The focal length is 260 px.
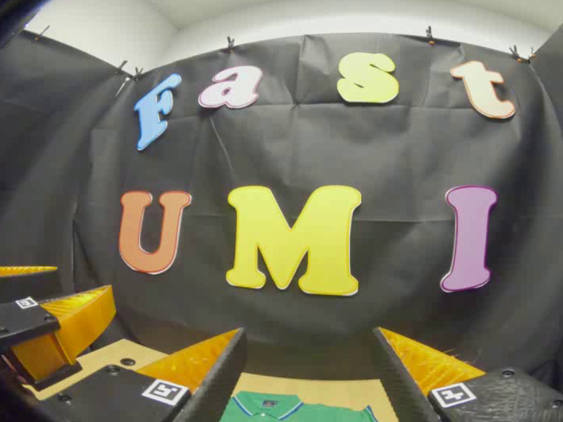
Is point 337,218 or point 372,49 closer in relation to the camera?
point 337,218

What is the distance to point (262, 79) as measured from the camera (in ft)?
2.68

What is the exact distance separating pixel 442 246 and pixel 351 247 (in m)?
0.23

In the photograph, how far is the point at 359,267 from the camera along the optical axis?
0.59 m

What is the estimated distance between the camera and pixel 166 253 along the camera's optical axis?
0.72 meters

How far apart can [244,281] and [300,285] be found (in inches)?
6.01

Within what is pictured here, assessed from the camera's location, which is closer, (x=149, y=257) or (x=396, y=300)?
(x=396, y=300)

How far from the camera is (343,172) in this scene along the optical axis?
0.65 metres

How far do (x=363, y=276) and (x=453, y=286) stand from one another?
24.3 centimetres

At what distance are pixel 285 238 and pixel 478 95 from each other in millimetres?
843

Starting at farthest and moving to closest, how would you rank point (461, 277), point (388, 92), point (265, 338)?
point (388, 92)
point (265, 338)
point (461, 277)

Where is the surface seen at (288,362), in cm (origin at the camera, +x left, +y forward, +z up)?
(-0.5, 60.0, -48.4)

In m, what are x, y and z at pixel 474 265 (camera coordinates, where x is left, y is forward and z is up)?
(-0.485, 0.496, -0.154)

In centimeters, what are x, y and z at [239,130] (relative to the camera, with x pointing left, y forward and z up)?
(13.6, 76.3, 28.6)

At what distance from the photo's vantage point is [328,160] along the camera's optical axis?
0.67m

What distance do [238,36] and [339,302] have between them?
4.428 feet

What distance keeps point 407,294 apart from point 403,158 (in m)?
0.41

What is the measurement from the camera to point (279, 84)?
793 mm

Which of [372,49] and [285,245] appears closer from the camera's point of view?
[285,245]

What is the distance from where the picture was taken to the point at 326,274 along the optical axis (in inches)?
23.74

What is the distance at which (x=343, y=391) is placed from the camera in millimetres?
535

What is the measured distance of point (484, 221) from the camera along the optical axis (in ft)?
1.65

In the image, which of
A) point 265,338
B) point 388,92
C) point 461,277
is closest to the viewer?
point 461,277
